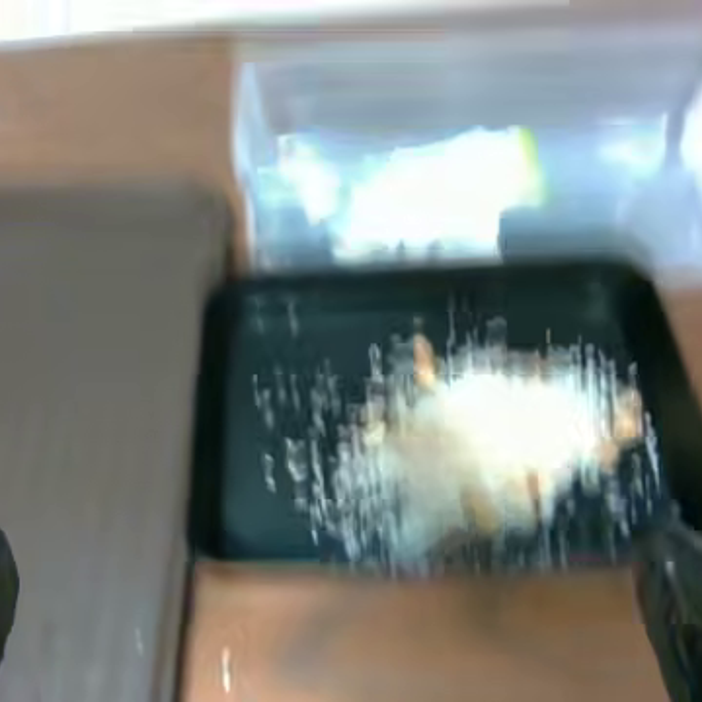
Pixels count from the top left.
The gap from the gripper tips to the black tray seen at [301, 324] is around 327 millimetres.
